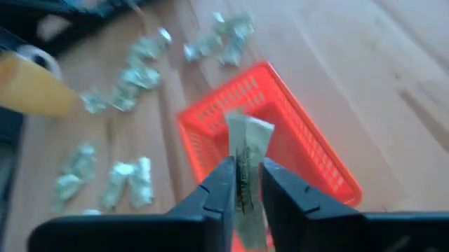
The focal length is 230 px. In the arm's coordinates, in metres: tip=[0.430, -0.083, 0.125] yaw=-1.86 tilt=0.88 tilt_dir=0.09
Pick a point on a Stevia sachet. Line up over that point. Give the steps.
Stevia sachet: at (247, 155)
Spot straight below the gripper: (250, 165)
Gap right in the image ≈ 0.001 m
Gap up in the image ≈ 0.003 m
Image right, in the arm's axes = (cos(yaw), sin(yaw)) = (cos(-1.86), sin(-1.86)) = (-0.285, -0.958)
Image up, in the arm's axes = (-sin(yaw), cos(yaw)) = (0.958, -0.285)
Move = gap right × image right + gap up × image up = 0.001 × (-0.285, -0.958) + 0.003 × (0.958, -0.285) = (0.003, -0.002) m
New position = tip + move = (0.430, -0.083) + (0.003, -0.002) = (0.433, -0.085) m
Length of the move = √(0.003² + (-0.002)²) = 0.004 m
Already lined up (within 0.02 m)? 0.004 < 0.02, so yes
